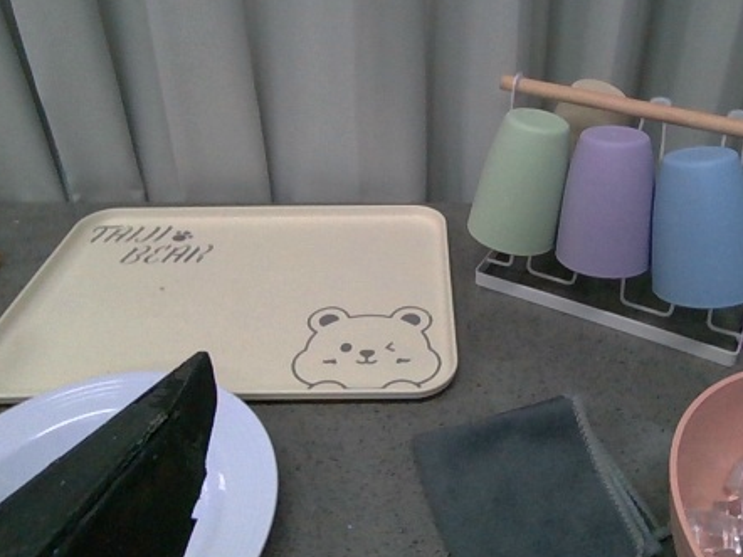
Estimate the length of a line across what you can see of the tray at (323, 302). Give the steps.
Real size ≈ 38.9 cm
Edge pixels: (11, 306), (452, 300)
Size in pixels = sqrt((452 - 11)^2 + (306 - 300)^2) = 441 px
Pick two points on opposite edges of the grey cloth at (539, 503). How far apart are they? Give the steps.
Real size ≈ 12.2 cm
Edge pixels: (439, 530), (626, 480)
Size in pixels = sqrt((626 - 439)^2 + (530 - 480)^2) = 194 px
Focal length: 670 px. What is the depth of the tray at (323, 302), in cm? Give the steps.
Distance from the camera = focal length * real size / size in pixels = 670 * 38.9 / 441 = 59.1 cm
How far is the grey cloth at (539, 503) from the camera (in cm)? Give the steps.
Distance from the camera = focal length * real size / size in pixels = 670 * 12.2 / 194 = 42.1 cm
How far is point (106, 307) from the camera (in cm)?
59.8
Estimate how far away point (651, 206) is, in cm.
52.2
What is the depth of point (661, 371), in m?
0.528
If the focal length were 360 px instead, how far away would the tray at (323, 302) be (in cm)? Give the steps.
Distance from the camera = focal length * real size / size in pixels = 360 * 38.9 / 441 = 31.8 cm
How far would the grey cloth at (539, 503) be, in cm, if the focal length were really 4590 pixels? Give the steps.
Distance from the camera = focal length * real size / size in pixels = 4590 * 12.2 / 194 = 288.6 cm
